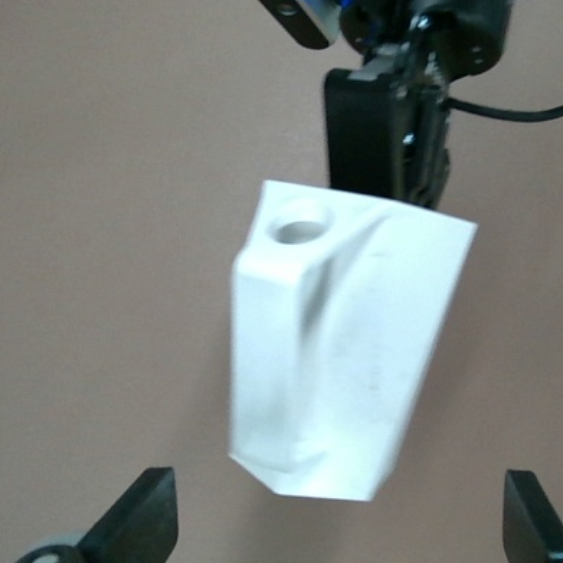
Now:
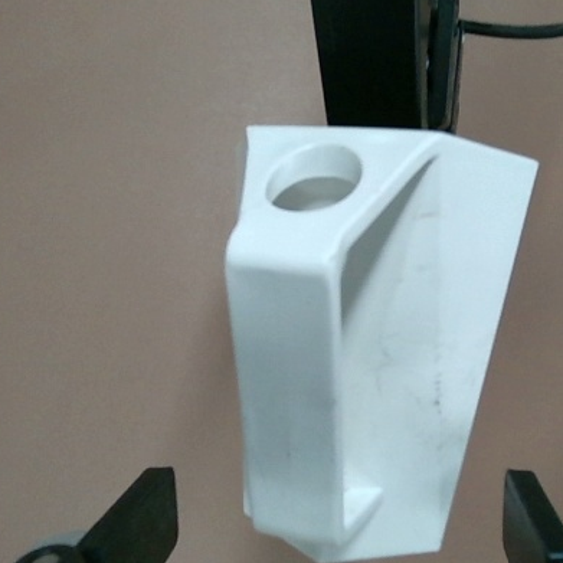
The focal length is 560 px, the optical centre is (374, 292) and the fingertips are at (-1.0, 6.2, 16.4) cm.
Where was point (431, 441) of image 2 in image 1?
[370, 416]
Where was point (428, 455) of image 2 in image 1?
[366, 426]
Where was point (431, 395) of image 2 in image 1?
[372, 382]
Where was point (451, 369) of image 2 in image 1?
[389, 365]
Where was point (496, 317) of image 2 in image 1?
[429, 334]
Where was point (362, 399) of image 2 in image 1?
[318, 379]
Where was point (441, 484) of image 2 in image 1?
[374, 449]
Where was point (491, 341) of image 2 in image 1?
[423, 352]
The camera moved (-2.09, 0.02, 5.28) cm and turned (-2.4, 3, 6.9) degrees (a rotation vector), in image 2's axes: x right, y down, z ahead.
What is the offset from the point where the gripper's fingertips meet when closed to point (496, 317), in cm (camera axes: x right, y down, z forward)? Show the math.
Same point in image 1: (429, 334)
Lens distortion: small
Corrected for the turn = (429, 334) rotated by (2.4, -3, -6.9) degrees = (403, 305)
Shift in x = 403 - 496 = -93 px
Pixels from centre = 403 - 374 = 29 px
Depth = (focal length * move right - pixels from centre * move ahead) / shift = (560 * (-2.09) - 29 * 5.28) / (-93) = (-1170.4 - 153.12) / (-93) = -1323.52 / (-93) = 14.2 cm
Right of the camera = (x - centre x) * depth / focal length = (496 - 374) * 14.2 / 560 = 3.1 cm
Down from the camera = (y - centre y) * depth / focal length = (317 - 292) * 14.2 / 560 = 0.6 cm
From the fingertips = (right, down, depth) - fingertips = (3.1, 0.6, 14.2) - (-1.0, 6.2, 16.4) = (4.1, -5.6, -2.2) cm
Between the fingers? no
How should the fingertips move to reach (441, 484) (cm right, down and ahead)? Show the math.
Same point in image 1: (374, 449)
Lens distortion: small
Corrected for the turn = (374, 449) rotated by (2.4, -3, -6.9) degrees = (362, 425)
Shift in x = 362 - 441 = -79 px
Pixels from centre = 362 - 374 = -12 px
Depth = (focal length * move right - pixels from centre * move ahead) / shift = (560 * (-2.09) - (-12) * 5.28) / (-79) = (-1170.4 - (-63.36)) / (-79) = -1107.04 / (-79) = 14.0 cm
Right of the camera = (x - centre x) * depth / focal length = (441 - 374) * 14.0 / 560 = 1.7 cm
Down from the camera = (y - centre y) * depth / focal length = (484 - 292) * 14.0 / 560 = 4.8 cm
From the fingertips = (right, down, depth) - fingertips = (1.7, 4.8, 14.0) - (-1.0, 6.2, 16.4) = (2.7, -1.4, -2.4) cm
Between the fingers? maybe
